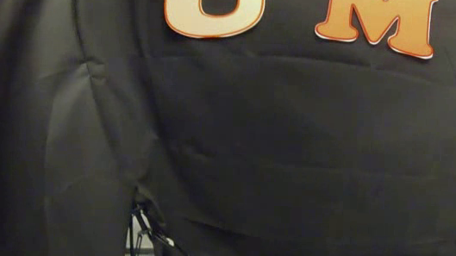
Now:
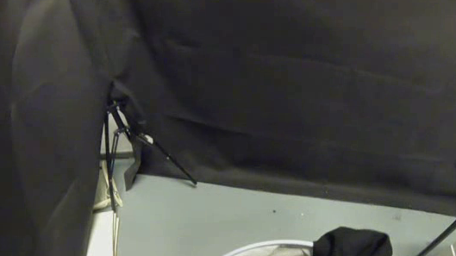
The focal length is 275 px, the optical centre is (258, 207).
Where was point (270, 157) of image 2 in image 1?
[282, 254]
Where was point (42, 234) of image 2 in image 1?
out of view
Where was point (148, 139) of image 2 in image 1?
[169, 241]
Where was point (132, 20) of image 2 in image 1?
[153, 126]
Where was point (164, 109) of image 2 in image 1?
[182, 212]
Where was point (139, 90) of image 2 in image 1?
[159, 193]
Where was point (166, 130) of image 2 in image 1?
[185, 232]
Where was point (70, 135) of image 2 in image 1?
[98, 231]
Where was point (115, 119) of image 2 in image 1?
[139, 221]
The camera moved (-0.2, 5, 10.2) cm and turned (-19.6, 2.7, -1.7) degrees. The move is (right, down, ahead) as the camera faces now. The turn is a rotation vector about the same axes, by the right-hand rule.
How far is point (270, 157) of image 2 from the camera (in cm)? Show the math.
Same point in image 1: (282, 254)
Lens distortion: too large to triangulate
Depth ~ 106.3 cm
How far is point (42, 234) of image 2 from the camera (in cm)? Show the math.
Same point in image 1: out of view, so can't triangulate
Depth ~ 63.3 cm
